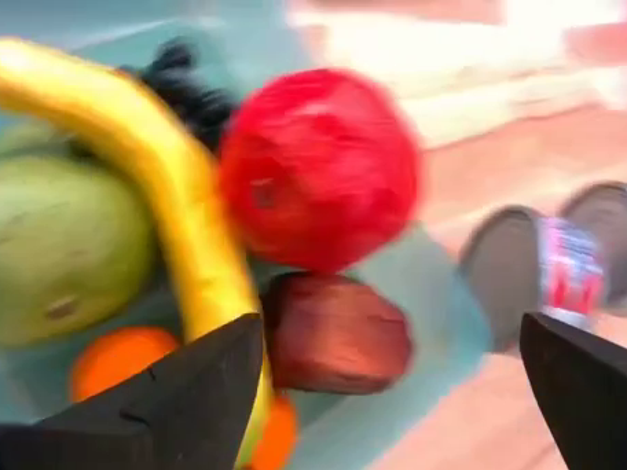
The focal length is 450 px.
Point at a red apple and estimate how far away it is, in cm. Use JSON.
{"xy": [318, 166], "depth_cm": 15.3}
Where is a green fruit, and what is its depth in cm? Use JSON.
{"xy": [28, 248], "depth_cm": 15.3}
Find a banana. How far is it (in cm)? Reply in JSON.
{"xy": [153, 158], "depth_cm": 17.3}
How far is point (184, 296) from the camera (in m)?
0.17
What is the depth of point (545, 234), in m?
0.23
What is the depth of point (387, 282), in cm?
27.8
